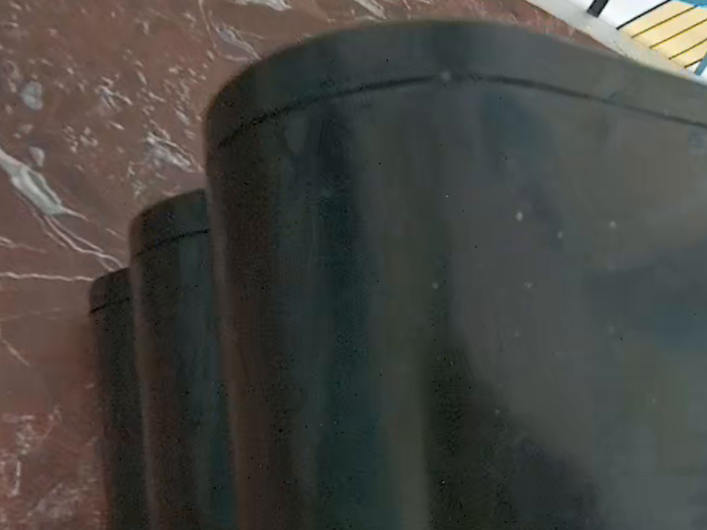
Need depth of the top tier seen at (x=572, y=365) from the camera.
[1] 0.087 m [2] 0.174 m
1

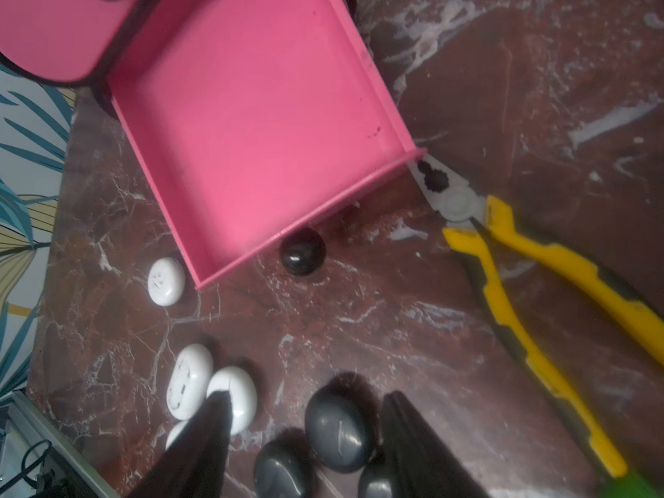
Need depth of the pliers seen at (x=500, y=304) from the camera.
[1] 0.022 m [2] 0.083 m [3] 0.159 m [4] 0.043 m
3

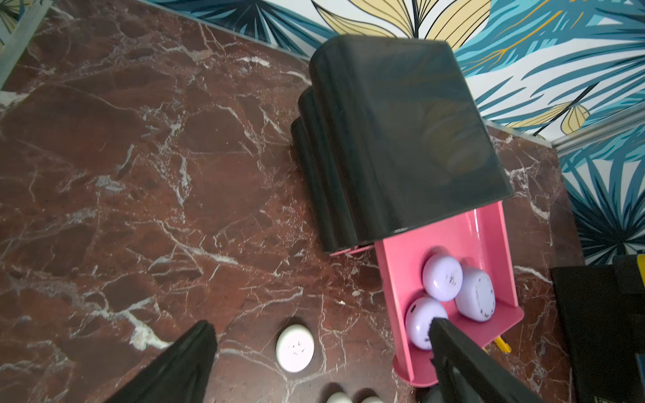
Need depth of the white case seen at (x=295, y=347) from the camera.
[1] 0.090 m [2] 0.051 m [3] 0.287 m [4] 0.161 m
3

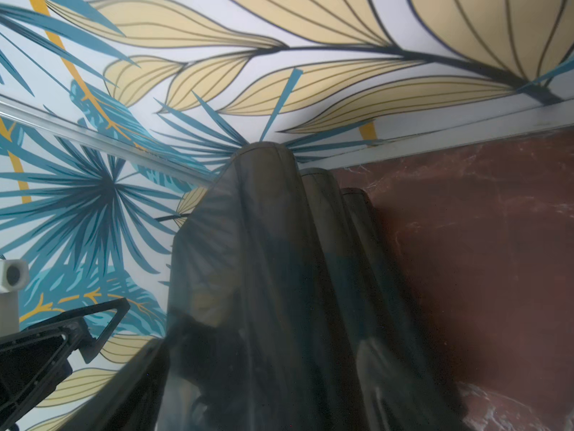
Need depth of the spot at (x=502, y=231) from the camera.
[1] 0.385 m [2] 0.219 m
2

